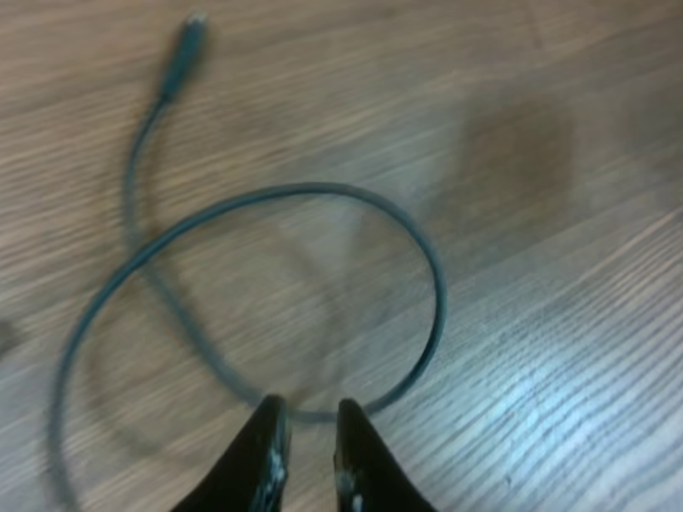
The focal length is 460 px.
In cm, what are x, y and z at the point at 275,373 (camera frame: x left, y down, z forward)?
(2.7, 4.8, 18.7)

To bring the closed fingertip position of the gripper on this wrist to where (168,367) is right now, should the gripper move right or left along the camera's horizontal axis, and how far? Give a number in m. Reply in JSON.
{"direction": "left", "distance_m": 0.059}

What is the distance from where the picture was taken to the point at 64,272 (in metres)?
0.159

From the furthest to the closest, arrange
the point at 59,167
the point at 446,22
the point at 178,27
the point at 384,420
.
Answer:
the point at 446,22 > the point at 384,420 > the point at 178,27 > the point at 59,167

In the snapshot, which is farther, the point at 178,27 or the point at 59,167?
the point at 178,27

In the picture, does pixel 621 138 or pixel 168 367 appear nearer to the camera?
pixel 168 367

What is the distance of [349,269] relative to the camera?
206 mm

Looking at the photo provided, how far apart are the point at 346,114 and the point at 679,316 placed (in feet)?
0.819

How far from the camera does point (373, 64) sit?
22.4 centimetres

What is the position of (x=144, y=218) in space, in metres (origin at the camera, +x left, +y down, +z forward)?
(0.075, -0.014, 0.172)

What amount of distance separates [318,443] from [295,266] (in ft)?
0.244

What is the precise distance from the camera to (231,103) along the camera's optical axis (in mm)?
192

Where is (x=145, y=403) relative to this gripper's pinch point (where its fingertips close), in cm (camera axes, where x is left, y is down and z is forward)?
(6.6, 2.0, 7.1)

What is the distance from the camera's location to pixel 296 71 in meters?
0.206

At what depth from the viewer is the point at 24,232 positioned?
15.5cm

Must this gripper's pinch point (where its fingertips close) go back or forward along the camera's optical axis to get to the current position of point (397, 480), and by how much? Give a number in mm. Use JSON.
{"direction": "back", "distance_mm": 33}

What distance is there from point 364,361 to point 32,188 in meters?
0.147

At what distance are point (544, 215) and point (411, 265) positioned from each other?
9.2 cm

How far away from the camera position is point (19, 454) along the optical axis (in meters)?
0.147

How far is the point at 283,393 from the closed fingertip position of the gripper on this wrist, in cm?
9.7

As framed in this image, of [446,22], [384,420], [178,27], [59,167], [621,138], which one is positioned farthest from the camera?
[621,138]

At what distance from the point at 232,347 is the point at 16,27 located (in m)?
0.143

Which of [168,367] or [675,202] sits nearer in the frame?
[168,367]

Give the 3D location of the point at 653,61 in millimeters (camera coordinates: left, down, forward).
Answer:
(-208, -130, 317)

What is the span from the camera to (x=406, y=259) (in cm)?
21.9

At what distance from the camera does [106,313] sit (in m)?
0.163

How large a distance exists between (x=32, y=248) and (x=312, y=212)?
0.108m
